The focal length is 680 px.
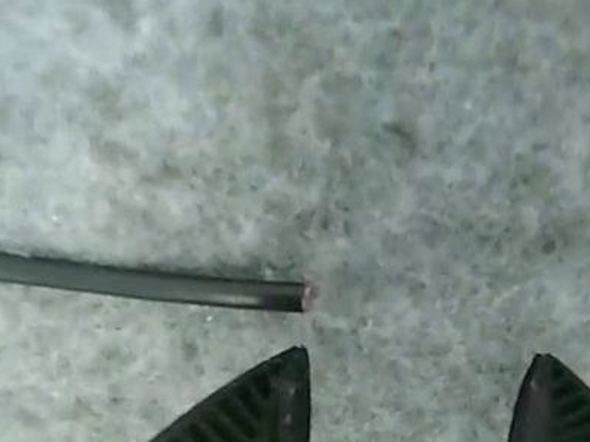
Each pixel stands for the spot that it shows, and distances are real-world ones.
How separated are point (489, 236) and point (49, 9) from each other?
3.08 inches

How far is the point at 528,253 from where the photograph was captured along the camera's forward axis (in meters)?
0.114

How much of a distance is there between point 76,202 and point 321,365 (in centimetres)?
5.1

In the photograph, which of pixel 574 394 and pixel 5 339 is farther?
pixel 5 339

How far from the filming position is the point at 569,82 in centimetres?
10.4

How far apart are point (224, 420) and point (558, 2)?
0.081 meters

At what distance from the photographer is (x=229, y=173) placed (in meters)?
0.116

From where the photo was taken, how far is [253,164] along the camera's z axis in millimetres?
115

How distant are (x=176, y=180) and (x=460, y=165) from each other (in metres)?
0.047

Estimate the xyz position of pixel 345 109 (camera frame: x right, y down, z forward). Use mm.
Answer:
(8, -18, 110)

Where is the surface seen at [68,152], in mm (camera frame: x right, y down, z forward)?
(-37, -11, 118)

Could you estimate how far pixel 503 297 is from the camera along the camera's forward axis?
11.7 centimetres

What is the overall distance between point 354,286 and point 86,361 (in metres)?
0.052

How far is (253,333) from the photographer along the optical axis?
0.125m

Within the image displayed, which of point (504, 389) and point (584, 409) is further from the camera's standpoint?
point (504, 389)

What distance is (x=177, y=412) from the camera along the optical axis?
0.435 ft

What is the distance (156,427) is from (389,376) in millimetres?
47

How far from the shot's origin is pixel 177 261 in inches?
4.81

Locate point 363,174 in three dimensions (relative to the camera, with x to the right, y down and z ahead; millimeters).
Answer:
(11, -8, 113)

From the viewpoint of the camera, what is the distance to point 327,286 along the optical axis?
12.0 cm
